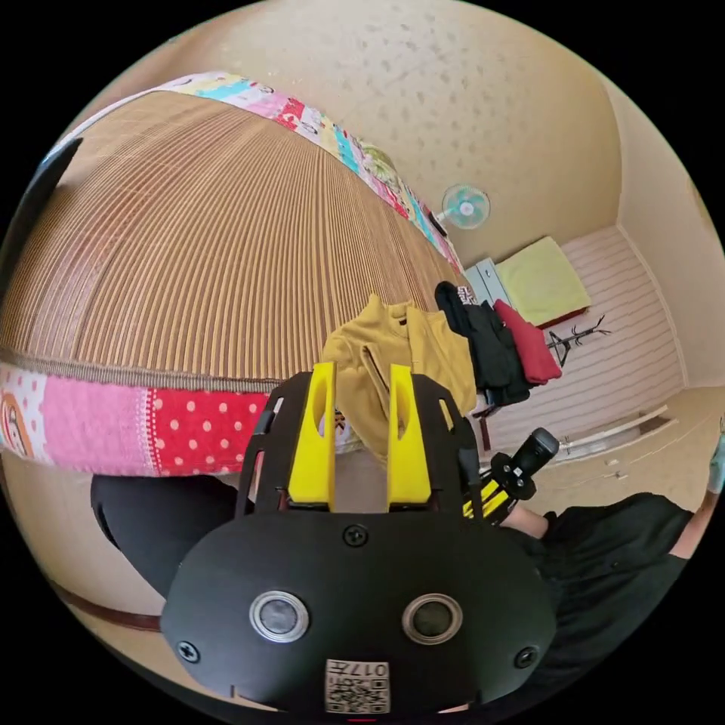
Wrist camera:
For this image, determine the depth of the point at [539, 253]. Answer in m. 2.026 meters
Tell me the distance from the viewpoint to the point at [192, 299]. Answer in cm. 19.1 centimeters
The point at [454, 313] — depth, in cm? 79.2 centimeters
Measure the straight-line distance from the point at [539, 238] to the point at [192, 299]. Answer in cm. 361.1 centimeters
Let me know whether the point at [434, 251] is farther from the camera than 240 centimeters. nope
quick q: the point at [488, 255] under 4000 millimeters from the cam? yep
